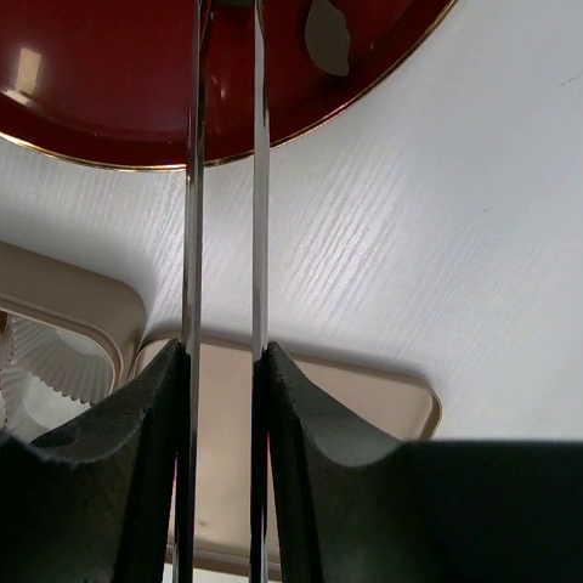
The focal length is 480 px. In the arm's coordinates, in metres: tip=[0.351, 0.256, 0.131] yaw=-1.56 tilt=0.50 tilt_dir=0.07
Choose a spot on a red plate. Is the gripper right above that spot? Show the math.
Red plate: pixel (78, 79)
Spot straight below the gripper: (234, 247)
Error right in the image ≈ -0.073 m
Error up in the image ≈ 0.082 m
Image right, in the arm's axes = (cos(yaw), sin(yaw)) = (cos(-1.56), sin(-1.56)) = (0.011, -1.000)
Image up, in the arm's axes = (-sin(yaw), cos(yaw)) = (1.000, 0.011)
Move = error right * image right + error up * image up = -0.073 * (0.011, -1.000) + 0.082 * (1.000, 0.011) = (0.081, 0.074) m
New position = tip + move = (0.351, 0.256) + (0.081, 0.074) = (0.432, 0.330) m
Length of the move = sqrt(0.081^2 + 0.074^2) = 0.110 m
Lined up (within 0.02 m)? 0.110 >= 0.02, so no
